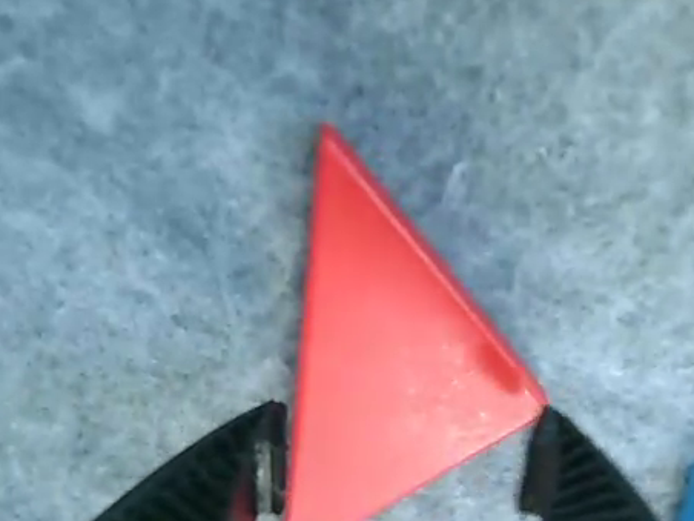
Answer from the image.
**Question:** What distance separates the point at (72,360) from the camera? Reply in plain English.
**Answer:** In this image, the depth of the point at (72,360) is roughly 0.142 meters.

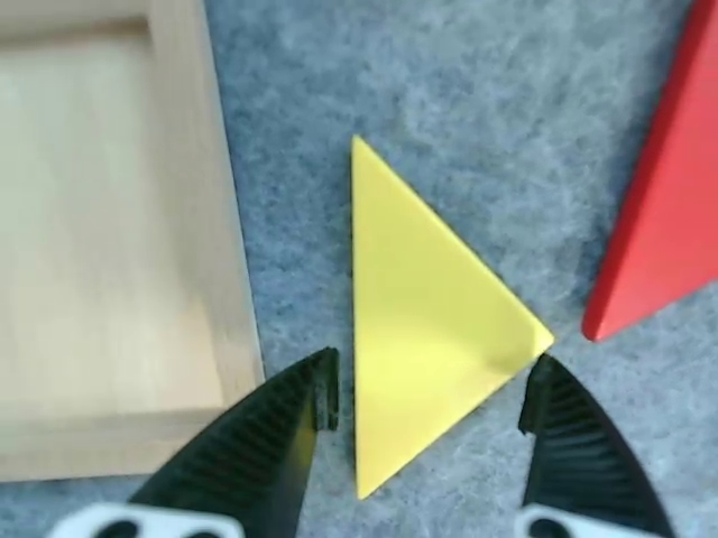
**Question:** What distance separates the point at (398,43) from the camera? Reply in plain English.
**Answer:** In this image, the depth of the point at (398,43) is roughly 0.117 meters.

